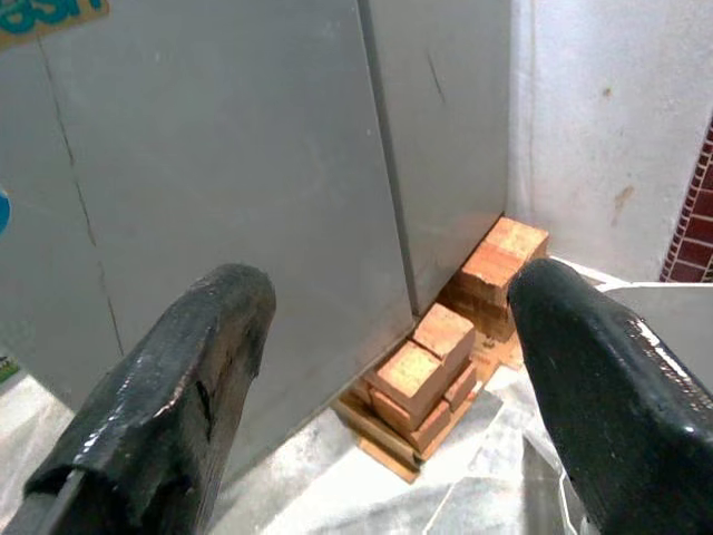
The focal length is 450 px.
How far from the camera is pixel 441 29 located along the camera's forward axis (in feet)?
1.851

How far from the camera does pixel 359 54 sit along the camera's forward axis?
1.547 feet

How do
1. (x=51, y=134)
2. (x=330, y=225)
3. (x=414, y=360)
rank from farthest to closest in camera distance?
(x=414, y=360) → (x=330, y=225) → (x=51, y=134)

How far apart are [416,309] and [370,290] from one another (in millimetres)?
138

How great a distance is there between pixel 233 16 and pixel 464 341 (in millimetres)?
586

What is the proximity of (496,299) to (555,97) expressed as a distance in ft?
1.213

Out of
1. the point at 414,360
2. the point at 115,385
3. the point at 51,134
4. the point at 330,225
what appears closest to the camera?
the point at 115,385

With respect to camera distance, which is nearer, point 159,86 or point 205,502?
point 205,502

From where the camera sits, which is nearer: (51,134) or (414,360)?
(51,134)

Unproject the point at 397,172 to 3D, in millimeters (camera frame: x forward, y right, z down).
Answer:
(577, 54, -116)

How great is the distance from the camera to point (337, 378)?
652 millimetres

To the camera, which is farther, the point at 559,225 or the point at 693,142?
the point at 559,225

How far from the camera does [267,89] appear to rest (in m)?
0.418

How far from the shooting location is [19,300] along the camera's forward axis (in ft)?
1.125

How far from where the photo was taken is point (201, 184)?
1.322 feet

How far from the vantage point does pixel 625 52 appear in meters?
0.660

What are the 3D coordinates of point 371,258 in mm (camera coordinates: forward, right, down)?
(616, 23, -6)

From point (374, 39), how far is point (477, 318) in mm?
605

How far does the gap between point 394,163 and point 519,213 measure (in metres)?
0.492

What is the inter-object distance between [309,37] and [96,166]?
230 mm

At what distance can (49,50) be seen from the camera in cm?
29.9

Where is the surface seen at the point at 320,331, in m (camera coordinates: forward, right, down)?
(0.586, -0.045, 0.090)

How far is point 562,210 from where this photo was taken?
881mm
